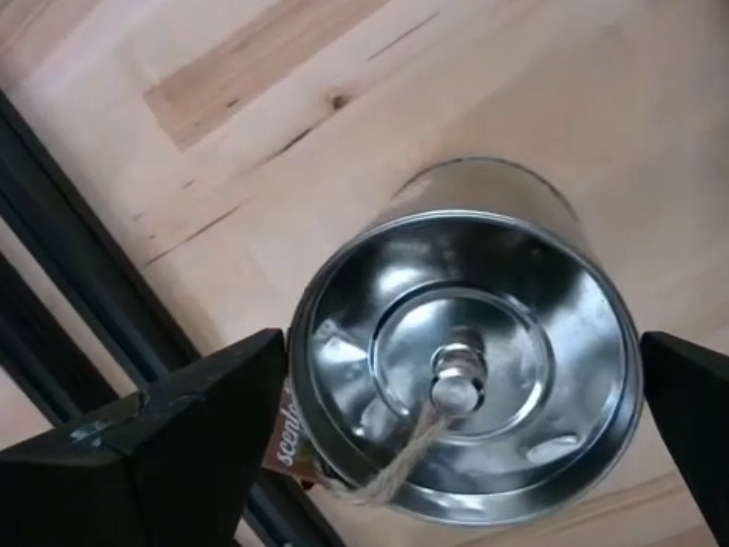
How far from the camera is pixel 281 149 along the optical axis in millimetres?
191

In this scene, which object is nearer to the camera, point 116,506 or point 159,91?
point 116,506

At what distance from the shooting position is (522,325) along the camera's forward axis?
9.6cm

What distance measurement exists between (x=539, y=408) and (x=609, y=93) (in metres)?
0.113

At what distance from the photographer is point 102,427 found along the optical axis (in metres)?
0.068

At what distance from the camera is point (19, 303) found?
23.9cm

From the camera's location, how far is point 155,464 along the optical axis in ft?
0.219

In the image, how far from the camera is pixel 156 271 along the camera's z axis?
22.3 cm

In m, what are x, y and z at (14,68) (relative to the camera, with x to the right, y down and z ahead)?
(-0.135, -0.080, 0.210)

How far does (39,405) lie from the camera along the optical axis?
24.1cm

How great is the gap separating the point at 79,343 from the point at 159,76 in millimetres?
131

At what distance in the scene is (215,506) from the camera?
0.082m

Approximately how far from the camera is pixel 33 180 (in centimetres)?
21.0

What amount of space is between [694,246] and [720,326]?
0.108 feet

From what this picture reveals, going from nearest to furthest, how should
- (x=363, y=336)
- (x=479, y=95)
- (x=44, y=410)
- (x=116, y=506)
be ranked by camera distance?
1. (x=116, y=506)
2. (x=363, y=336)
3. (x=479, y=95)
4. (x=44, y=410)

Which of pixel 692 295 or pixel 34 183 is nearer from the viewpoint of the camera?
pixel 692 295

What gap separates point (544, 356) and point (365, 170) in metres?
0.110

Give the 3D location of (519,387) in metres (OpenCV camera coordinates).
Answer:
(0.032, 0.023, 0.099)

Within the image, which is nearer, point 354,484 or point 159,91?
point 354,484

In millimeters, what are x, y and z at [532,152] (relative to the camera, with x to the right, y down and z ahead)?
(58, -42, 168)

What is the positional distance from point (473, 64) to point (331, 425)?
12.4 centimetres

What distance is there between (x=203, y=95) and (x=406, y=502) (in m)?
0.159

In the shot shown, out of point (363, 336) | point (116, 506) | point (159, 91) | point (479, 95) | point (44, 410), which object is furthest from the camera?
point (44, 410)
